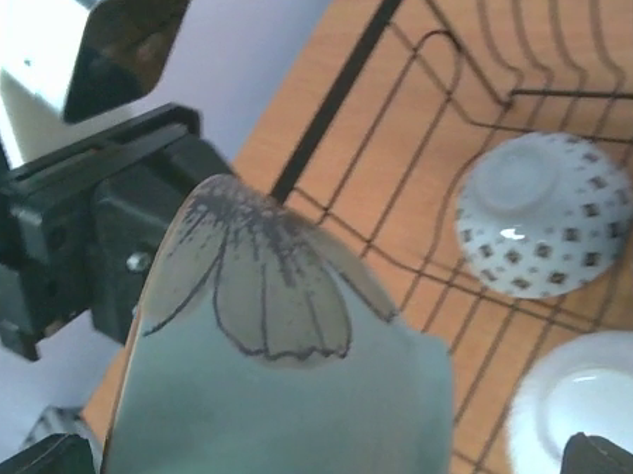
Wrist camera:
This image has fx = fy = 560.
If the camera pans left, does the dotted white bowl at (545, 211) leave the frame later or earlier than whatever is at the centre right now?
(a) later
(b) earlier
(b)
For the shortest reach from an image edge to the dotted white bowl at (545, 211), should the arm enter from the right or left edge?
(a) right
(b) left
(a)
